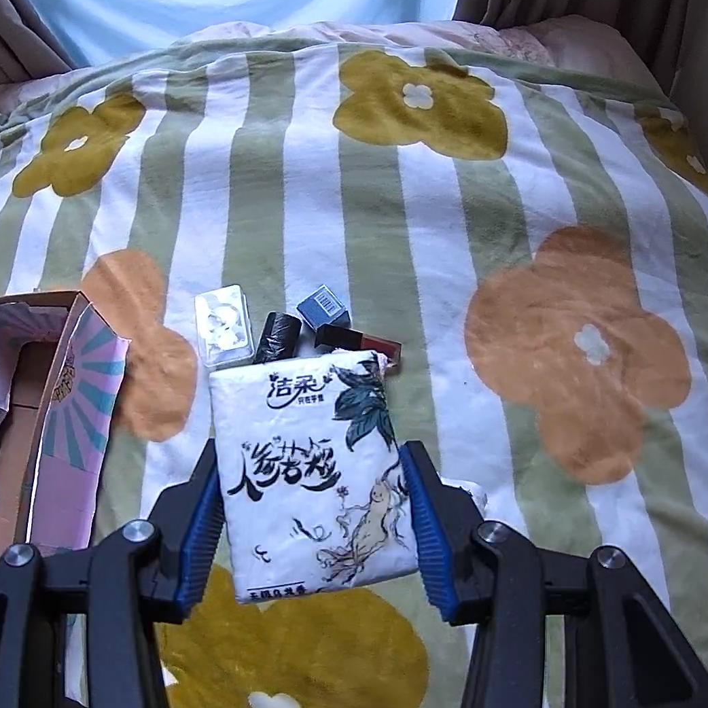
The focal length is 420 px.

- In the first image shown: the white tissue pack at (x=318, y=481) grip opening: 1.8 inches.
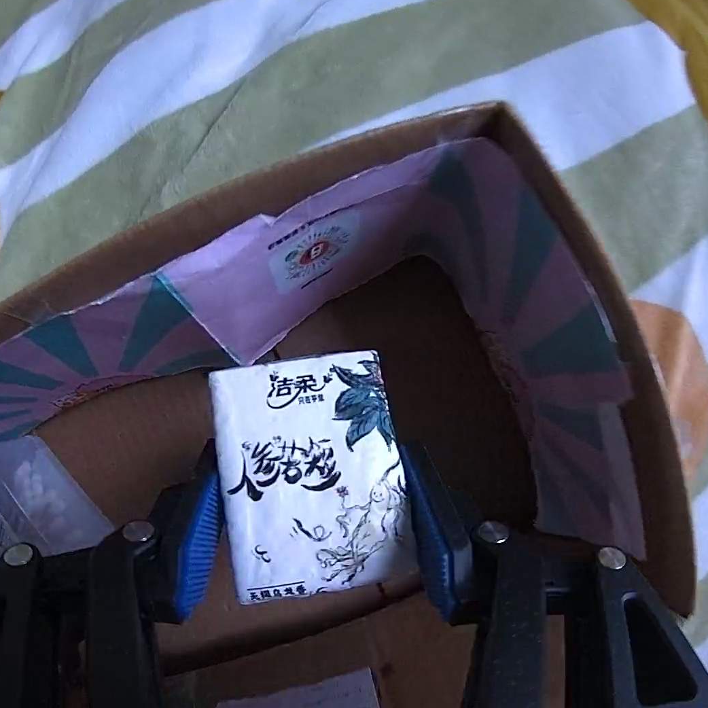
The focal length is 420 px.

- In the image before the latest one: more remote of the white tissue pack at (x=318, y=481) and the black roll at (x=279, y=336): The black roll.
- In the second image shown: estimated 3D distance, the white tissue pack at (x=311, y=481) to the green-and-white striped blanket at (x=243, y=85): 8.0 inches.
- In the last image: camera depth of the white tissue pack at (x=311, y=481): 3.8 inches.
